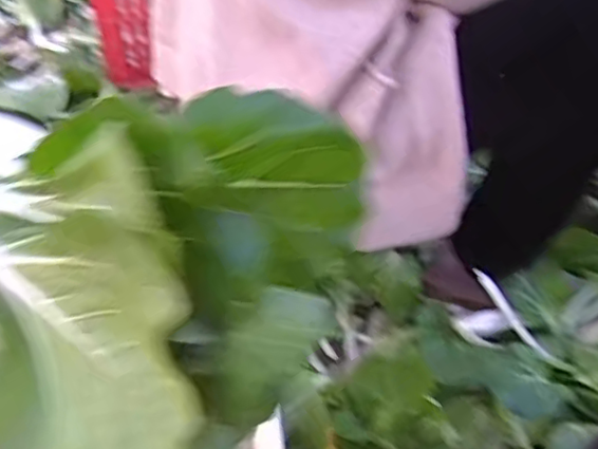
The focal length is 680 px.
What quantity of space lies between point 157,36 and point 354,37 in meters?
0.372

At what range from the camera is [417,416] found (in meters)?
0.706

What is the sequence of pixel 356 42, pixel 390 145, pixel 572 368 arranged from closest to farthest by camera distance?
pixel 356 42
pixel 390 145
pixel 572 368

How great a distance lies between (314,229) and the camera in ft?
1.103

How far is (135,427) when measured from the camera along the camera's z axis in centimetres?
23.8

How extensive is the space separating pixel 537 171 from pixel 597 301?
0.188 m

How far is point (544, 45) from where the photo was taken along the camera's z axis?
33.24 inches

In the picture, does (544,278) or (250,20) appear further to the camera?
(544,278)

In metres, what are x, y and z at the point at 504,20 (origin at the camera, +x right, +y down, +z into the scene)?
(0.252, -0.252, 0.856)

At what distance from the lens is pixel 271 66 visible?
0.692m

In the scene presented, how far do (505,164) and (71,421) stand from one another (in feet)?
2.789

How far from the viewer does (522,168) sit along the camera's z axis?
986 mm

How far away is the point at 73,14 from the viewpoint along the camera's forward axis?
1529 millimetres

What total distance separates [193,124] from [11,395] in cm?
13.5

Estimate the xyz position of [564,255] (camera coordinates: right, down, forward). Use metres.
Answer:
(0.348, 0.039, 0.942)

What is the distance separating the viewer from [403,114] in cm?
71.7

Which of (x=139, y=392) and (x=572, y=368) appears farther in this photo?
(x=572, y=368)

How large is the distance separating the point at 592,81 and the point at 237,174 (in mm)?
663

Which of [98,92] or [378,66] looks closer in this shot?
[378,66]

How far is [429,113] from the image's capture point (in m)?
0.712

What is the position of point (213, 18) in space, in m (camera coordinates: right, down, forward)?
(-0.089, -0.216, 0.701)

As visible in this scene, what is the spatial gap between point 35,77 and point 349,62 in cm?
81.5

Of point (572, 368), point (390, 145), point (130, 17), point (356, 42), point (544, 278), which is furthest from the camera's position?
point (130, 17)
